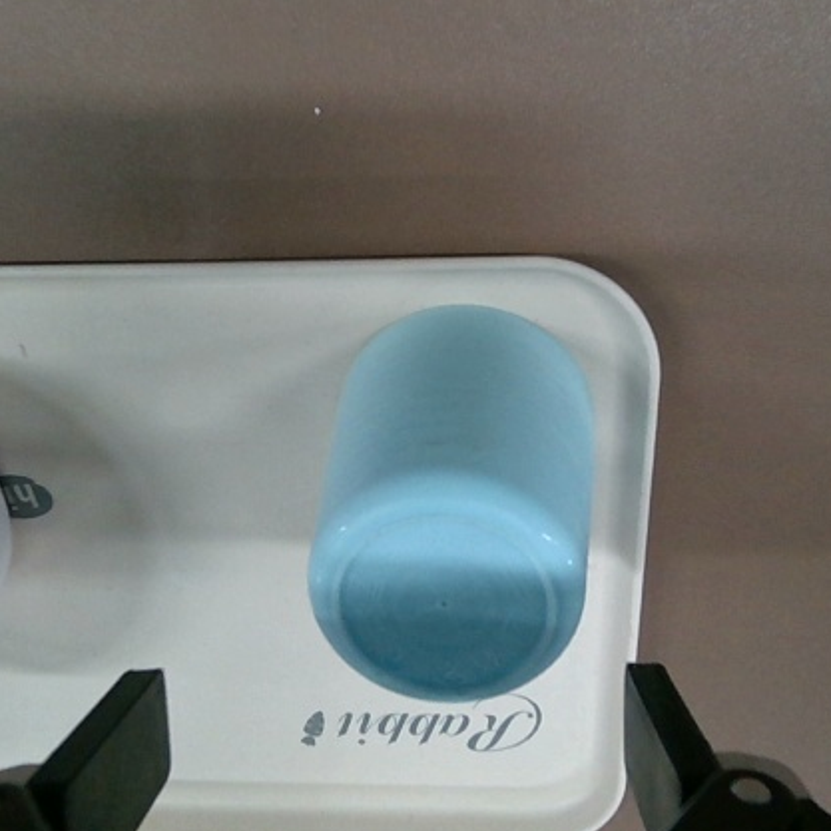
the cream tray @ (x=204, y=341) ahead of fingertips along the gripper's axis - 0.066 m.
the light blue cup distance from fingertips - 0.050 m.
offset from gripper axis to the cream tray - Left 0.061 m / up 0.071 m.
